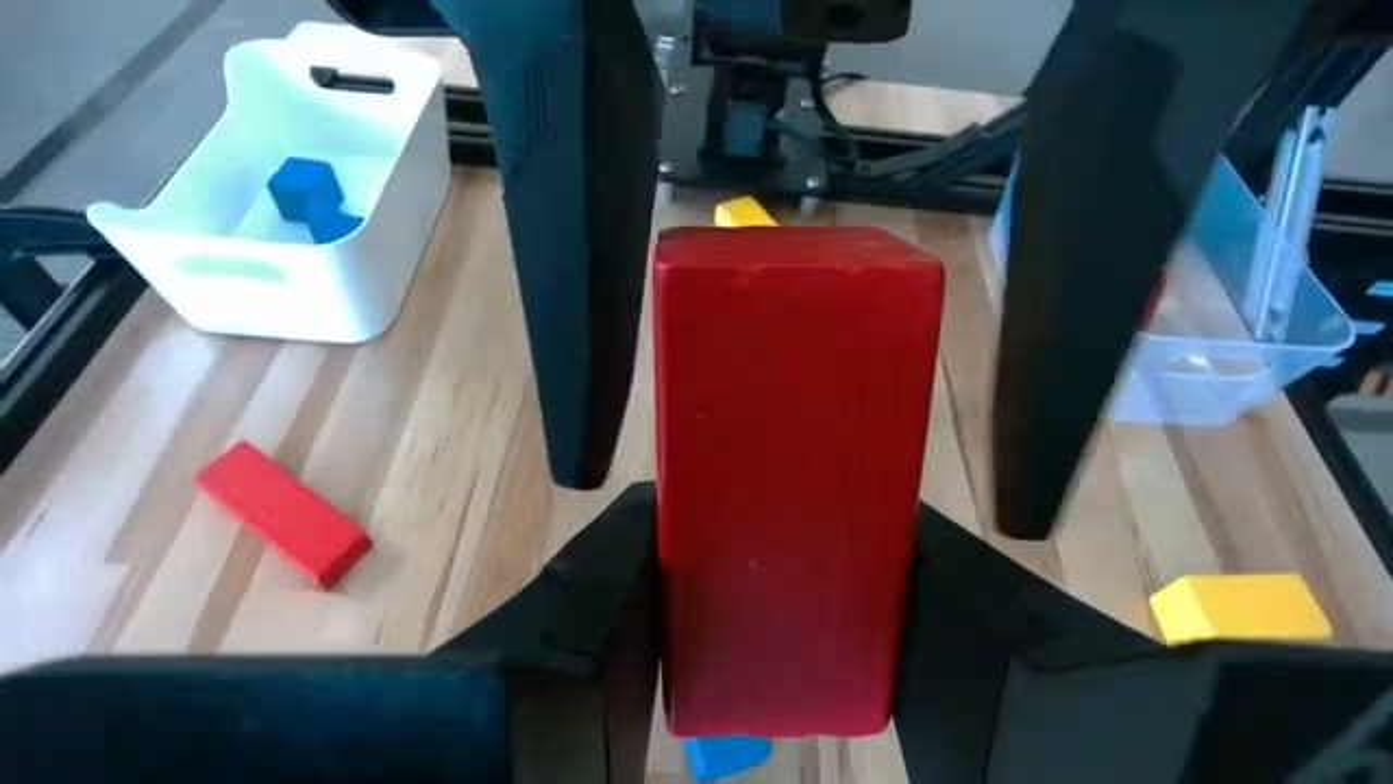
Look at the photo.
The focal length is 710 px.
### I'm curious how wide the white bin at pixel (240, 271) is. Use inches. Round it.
Something like 9 inches.

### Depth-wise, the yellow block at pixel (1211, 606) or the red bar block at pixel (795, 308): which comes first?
That would be the red bar block.

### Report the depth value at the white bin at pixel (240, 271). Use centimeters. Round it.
It's roughly 37 centimeters from the lens.

